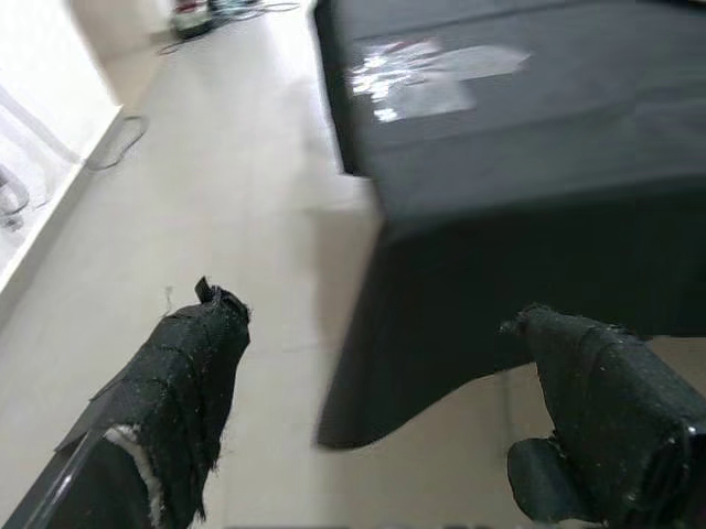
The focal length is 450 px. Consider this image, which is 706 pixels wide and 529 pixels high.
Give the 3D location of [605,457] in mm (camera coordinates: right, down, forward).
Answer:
(40, 32, 73)

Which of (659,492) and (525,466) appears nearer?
(659,492)

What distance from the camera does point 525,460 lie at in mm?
90

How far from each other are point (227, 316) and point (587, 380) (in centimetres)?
6.9

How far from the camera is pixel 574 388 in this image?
8.2cm

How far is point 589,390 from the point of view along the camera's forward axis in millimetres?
78

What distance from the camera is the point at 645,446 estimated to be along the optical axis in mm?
64

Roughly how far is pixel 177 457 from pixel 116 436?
0.040 feet

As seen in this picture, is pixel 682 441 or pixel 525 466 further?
pixel 525 466

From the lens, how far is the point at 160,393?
0.221 ft

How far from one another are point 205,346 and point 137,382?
0.015 metres

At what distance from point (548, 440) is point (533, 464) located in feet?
0.041

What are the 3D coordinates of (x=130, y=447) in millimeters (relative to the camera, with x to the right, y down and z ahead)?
(-32, 26, 62)

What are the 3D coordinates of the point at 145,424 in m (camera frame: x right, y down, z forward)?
(-0.030, 0.023, 0.063)

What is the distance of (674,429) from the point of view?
2.37 inches

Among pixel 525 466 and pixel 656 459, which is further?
pixel 525 466

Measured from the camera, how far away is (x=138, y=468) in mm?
64

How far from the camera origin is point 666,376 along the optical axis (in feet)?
0.226

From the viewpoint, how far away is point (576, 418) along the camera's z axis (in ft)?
0.266
